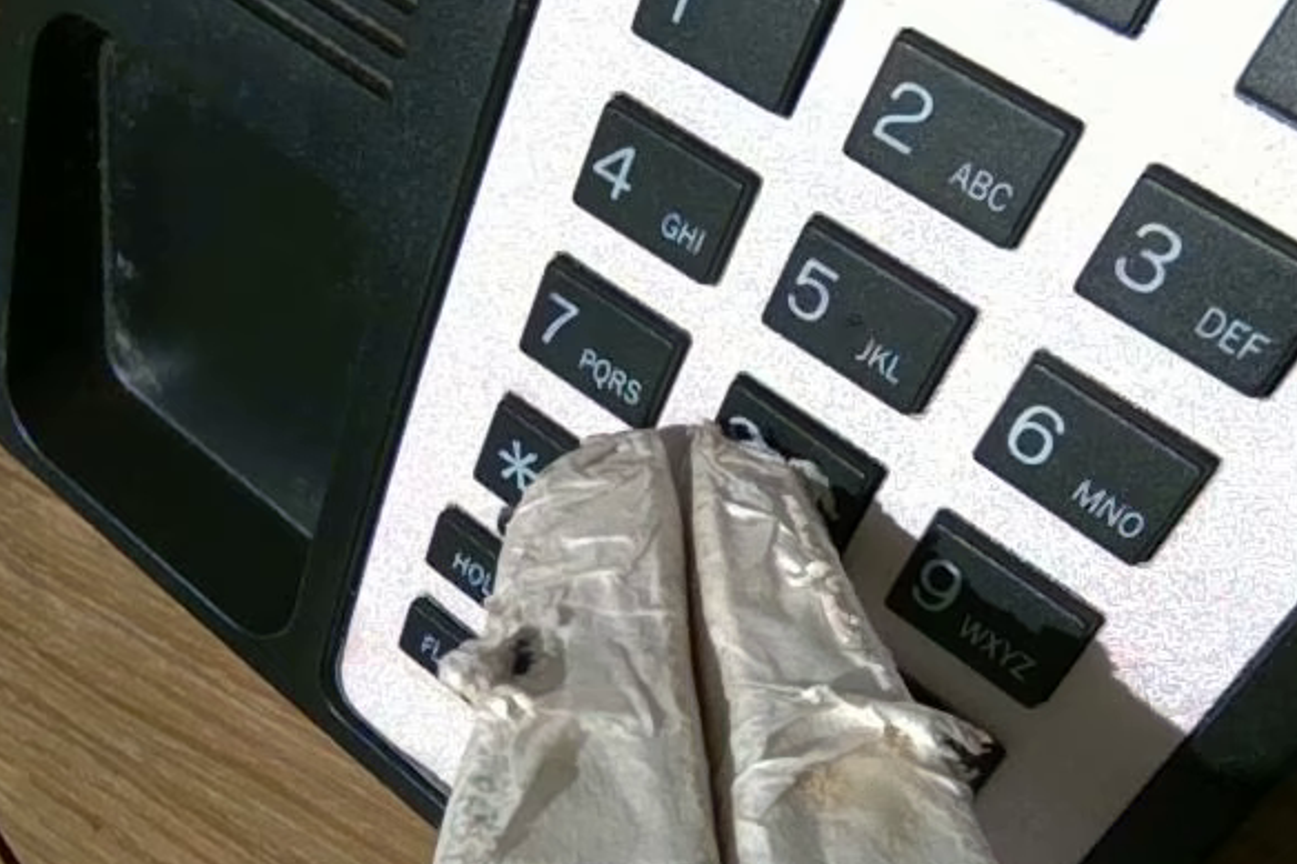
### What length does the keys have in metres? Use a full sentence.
Judging from the image, the keys are about 0.014 m long.

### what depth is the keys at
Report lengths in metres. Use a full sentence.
The distance between the camera and the keys comes out to 0.100 m.

